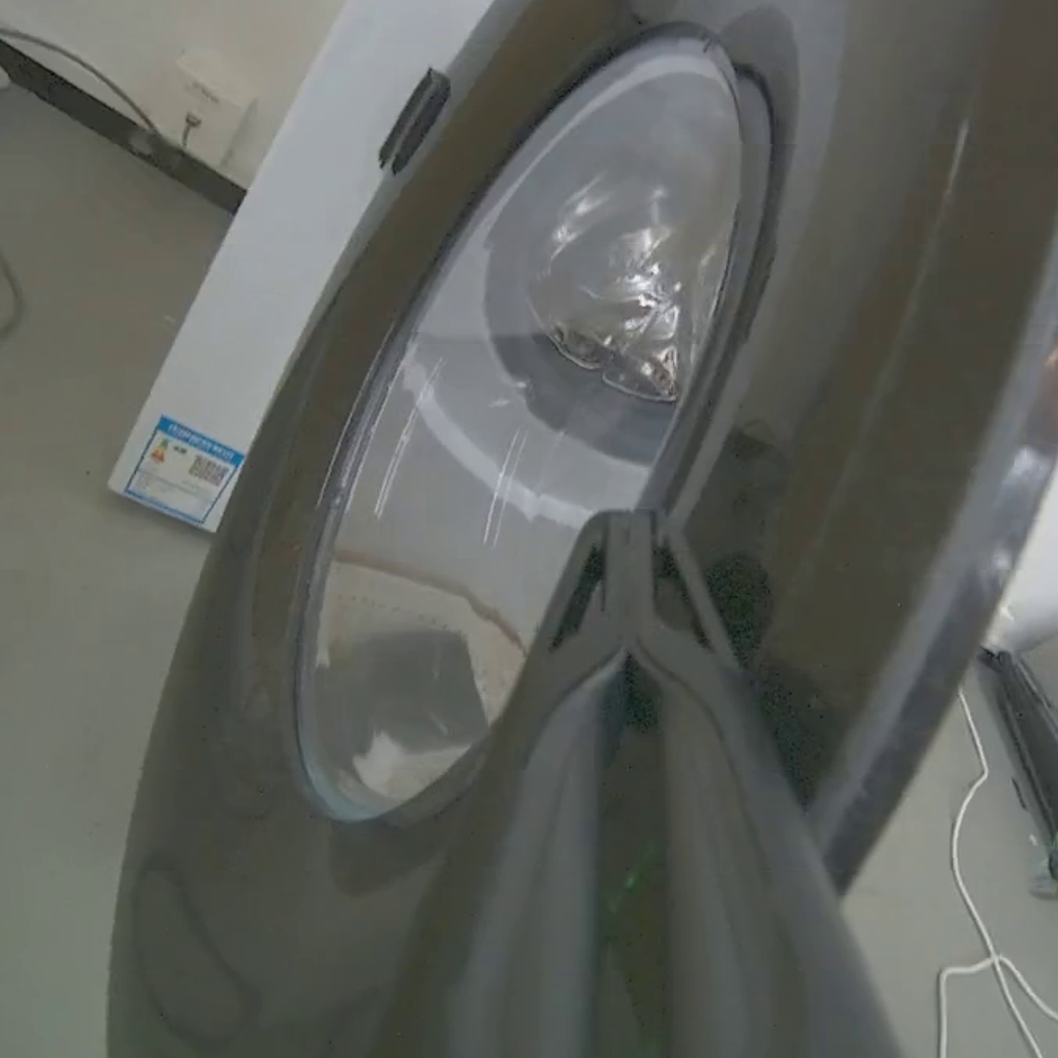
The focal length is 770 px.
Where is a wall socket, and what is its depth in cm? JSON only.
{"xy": [202, 105], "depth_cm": 92.6}
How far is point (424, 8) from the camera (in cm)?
40.1
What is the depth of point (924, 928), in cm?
103.7
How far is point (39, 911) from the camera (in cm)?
47.5
